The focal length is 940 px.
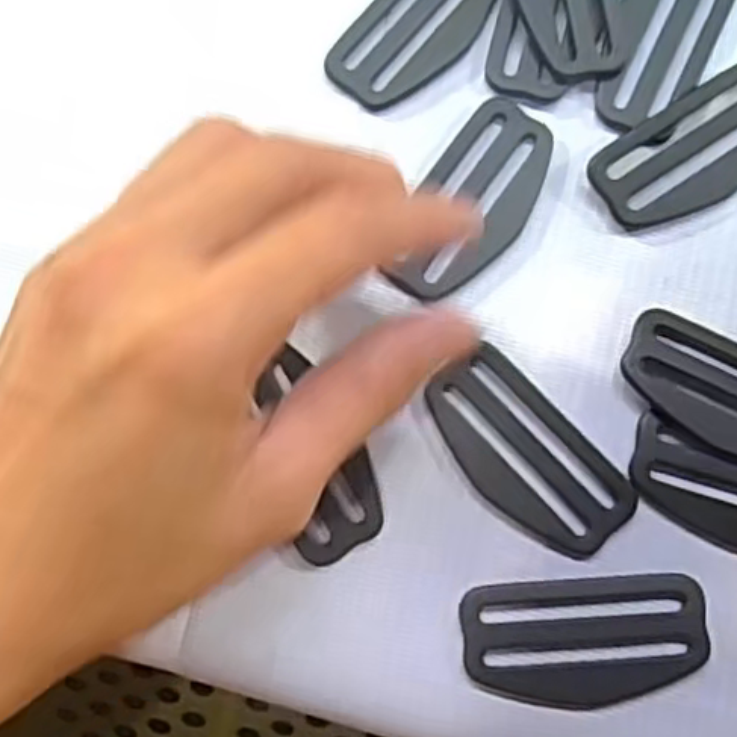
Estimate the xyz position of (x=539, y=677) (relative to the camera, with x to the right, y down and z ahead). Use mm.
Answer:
(42, 75, 232)

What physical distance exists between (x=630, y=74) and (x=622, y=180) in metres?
0.03

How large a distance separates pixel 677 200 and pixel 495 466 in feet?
0.28

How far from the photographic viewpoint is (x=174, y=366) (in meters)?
0.16

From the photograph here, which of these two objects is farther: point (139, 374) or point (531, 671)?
point (531, 671)

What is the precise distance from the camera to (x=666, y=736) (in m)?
0.23

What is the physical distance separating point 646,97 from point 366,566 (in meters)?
0.15

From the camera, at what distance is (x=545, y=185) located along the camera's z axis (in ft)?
0.83

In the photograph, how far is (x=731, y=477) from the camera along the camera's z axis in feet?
0.78

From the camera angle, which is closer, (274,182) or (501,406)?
(274,182)

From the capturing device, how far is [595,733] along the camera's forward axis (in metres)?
0.23

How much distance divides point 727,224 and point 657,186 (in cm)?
2.2

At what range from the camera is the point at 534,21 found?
252 millimetres

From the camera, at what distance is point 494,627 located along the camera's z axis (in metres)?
0.23

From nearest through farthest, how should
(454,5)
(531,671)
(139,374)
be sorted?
(139,374) < (531,671) < (454,5)

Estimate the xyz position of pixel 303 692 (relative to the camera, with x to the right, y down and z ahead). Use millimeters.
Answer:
(-16, 79, 234)

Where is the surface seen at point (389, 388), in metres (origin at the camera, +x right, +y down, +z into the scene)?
(0.004, 0.004, 0.194)

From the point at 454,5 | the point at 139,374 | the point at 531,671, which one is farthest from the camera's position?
the point at 454,5

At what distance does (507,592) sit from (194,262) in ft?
0.39

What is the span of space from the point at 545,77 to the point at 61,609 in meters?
0.18

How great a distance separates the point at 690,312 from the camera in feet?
0.81

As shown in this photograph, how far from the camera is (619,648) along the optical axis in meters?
0.23

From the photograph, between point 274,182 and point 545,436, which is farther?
point 545,436
